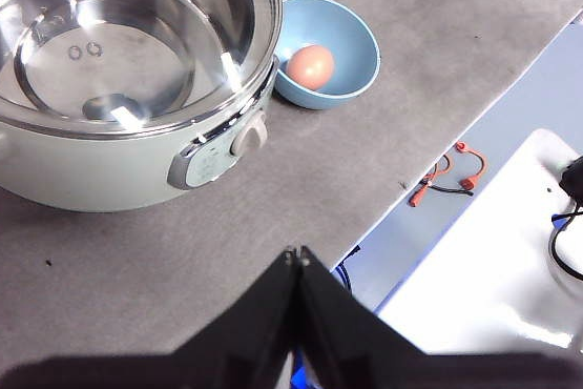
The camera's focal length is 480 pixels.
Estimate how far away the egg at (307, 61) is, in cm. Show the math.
Physical span: about 4.1 cm
Endpoints: (297, 51), (326, 81)
Span in pixels = sqrt((326 - 297)^2 + (81 - 51)^2) = 42 px
Depth = focal length * physical span / span in pixels = 480 * 4.1 / 42 = 46.9 cm
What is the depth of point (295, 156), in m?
0.457
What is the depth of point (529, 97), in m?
1.718
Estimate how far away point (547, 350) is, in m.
0.443
